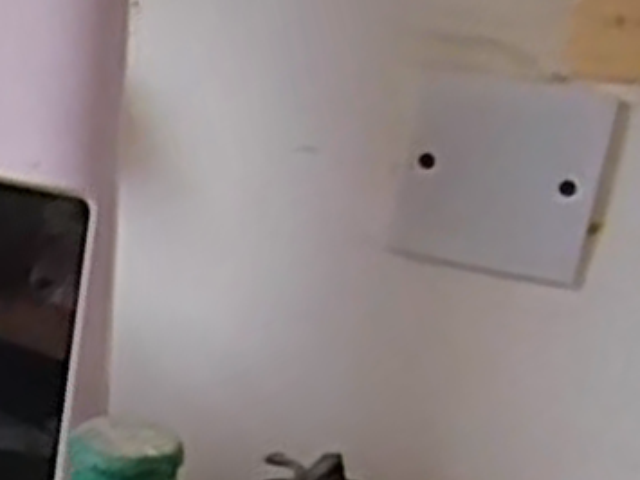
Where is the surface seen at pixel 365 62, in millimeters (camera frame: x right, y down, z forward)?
(18, -74, 611)

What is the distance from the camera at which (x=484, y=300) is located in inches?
25.03

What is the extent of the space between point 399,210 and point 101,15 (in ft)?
0.591

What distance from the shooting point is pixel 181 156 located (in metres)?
0.645

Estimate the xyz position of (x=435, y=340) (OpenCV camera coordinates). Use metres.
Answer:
(0.051, 0.045, 0.647)

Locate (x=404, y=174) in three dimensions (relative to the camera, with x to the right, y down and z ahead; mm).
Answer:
(36, -28, 624)

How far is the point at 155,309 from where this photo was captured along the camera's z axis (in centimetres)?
66.6

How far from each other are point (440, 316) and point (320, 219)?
0.226 ft

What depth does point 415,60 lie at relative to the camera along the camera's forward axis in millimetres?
605

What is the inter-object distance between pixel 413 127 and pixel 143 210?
13.2 cm

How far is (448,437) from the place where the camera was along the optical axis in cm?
65.8

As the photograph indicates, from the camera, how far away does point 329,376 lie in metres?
0.659

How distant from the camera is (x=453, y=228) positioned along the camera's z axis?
627 mm

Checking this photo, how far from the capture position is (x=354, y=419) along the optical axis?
66.2cm

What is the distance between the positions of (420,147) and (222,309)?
0.394 ft

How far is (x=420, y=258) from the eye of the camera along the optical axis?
0.636m

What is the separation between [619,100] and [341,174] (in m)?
0.119
